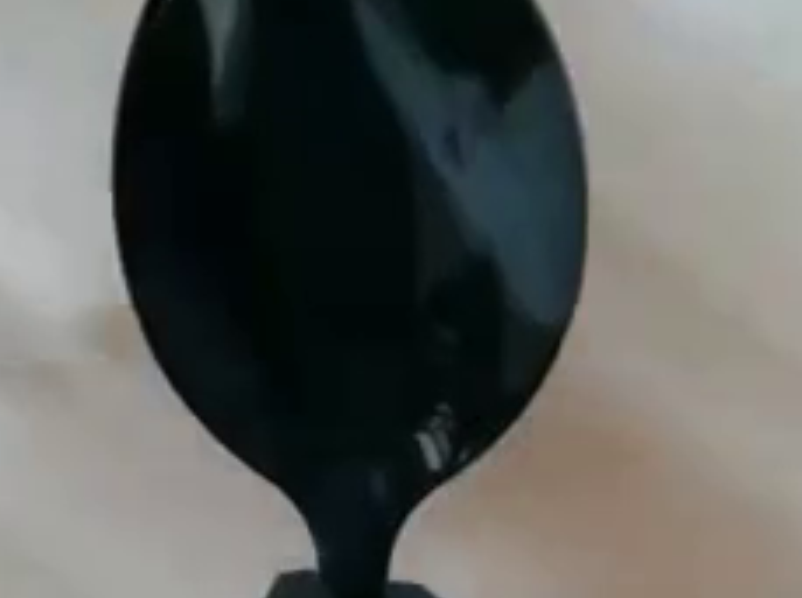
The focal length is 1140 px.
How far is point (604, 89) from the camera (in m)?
0.14
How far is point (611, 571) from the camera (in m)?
0.15
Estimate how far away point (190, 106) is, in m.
0.09
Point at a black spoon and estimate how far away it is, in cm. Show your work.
Pixel: (351, 152)
Edges: (165, 373), (582, 159)
Apparent size = √((582 − 165)² + (373 − 159)²) = 469 px
Actual size ≈ 4.0 cm
Depth = focal length × actual size / apparent size = 1140 × 4.0 / 469 = 9.7 cm
